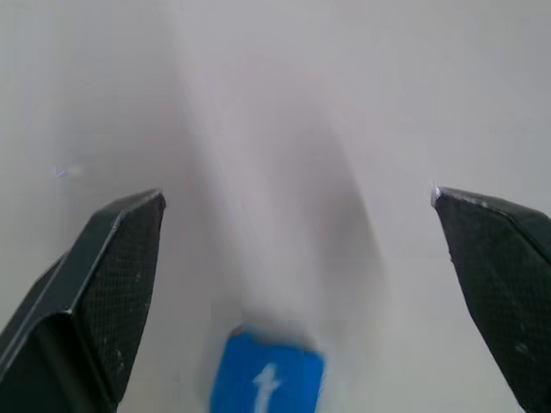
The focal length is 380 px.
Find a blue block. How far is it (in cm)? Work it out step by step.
Pixel: (266, 376)
Endpoints: (218, 370), (320, 387)
Size in pixels = sqrt((320 - 218)^2 + (387 - 370)^2) = 103 px
Actual size ≈ 3.1 cm
Depth = focal length * actual size / size in pixels = 380 * 3.1 / 103 = 11.4 cm
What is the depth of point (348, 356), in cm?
11.5
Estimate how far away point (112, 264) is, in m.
0.067
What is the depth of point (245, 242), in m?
0.131
